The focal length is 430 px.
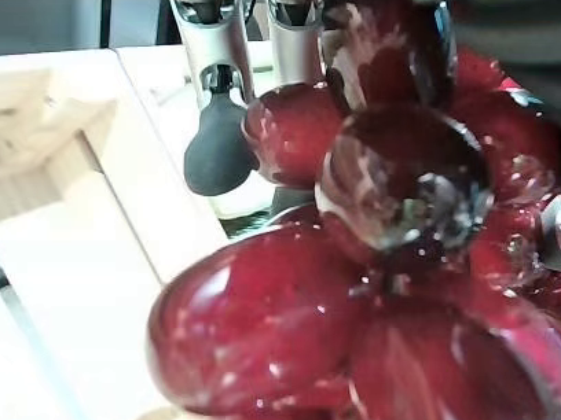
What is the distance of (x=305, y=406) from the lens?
0.07m

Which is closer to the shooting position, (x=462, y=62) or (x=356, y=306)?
(x=356, y=306)

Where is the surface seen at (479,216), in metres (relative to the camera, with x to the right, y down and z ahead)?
(0.033, 0.001, 0.068)

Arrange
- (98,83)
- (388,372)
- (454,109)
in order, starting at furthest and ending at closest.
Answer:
(98,83) > (454,109) > (388,372)

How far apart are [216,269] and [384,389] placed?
0.03 meters

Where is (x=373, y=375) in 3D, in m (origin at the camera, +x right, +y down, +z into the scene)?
(0.014, 0.024, 0.062)

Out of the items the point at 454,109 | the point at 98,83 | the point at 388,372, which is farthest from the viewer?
the point at 98,83

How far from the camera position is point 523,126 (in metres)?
0.08

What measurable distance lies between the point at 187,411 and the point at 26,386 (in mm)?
359

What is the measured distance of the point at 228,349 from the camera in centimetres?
7.0

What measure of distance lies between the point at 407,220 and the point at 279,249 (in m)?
0.02

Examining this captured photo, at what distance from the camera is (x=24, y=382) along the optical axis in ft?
1.21

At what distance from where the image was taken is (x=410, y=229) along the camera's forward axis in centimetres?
6.4

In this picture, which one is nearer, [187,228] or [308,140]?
[308,140]

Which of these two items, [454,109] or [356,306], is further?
[454,109]

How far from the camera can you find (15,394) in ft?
1.18

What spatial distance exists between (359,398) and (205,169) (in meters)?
0.07

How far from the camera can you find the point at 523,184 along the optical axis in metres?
0.08

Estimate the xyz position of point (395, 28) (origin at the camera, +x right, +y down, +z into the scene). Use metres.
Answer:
(0.020, -0.032, 0.072)

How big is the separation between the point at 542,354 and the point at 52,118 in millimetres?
386

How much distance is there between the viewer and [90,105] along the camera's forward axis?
347mm

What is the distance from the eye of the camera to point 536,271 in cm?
10.1

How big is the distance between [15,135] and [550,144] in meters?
0.42
